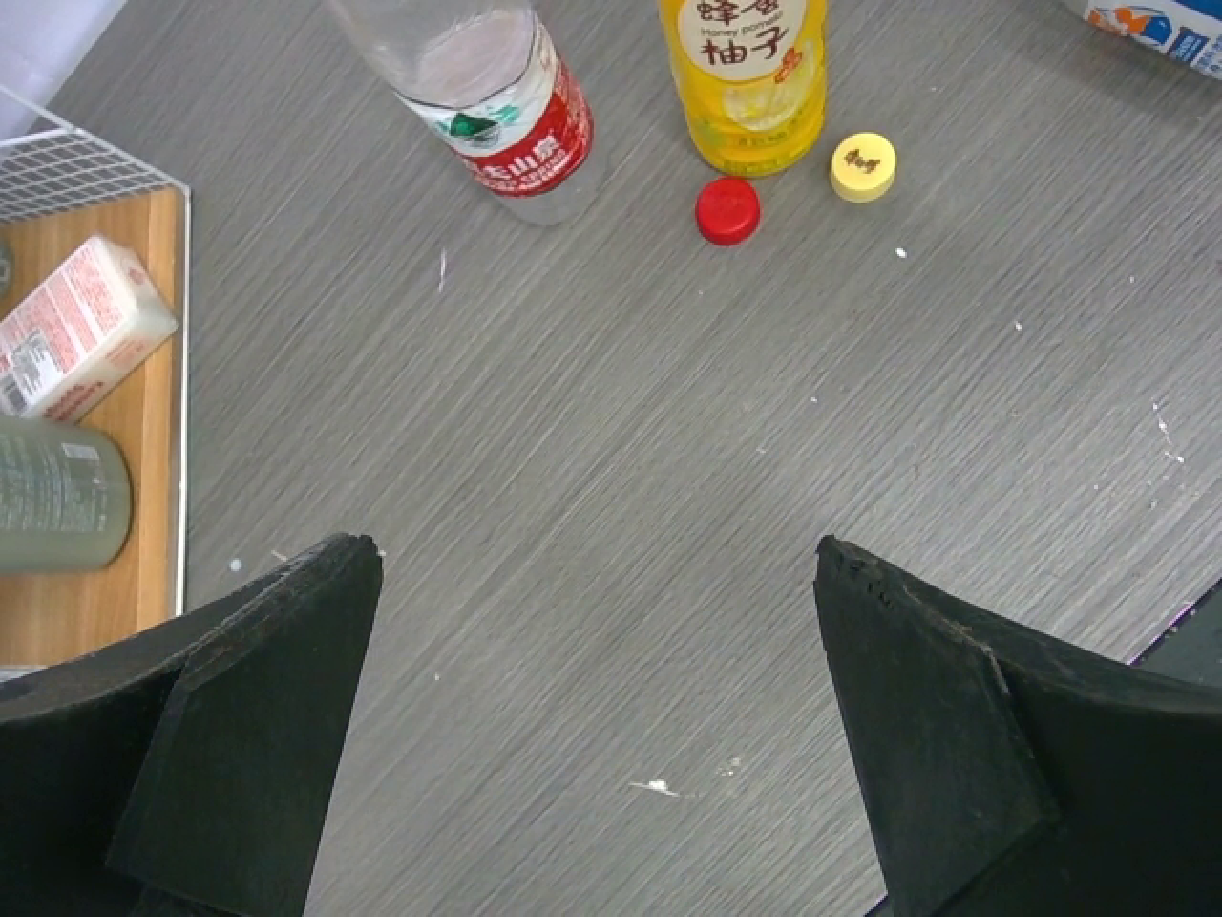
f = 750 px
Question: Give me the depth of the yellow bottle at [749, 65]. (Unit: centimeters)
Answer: 28.5 centimeters.

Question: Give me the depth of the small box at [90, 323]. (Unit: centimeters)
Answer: 42.7 centimeters.

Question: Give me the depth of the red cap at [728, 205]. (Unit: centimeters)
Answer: 36.3 centimeters.

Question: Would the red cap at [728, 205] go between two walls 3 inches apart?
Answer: Yes.

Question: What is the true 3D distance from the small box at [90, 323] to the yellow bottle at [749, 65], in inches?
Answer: 15.2 inches.

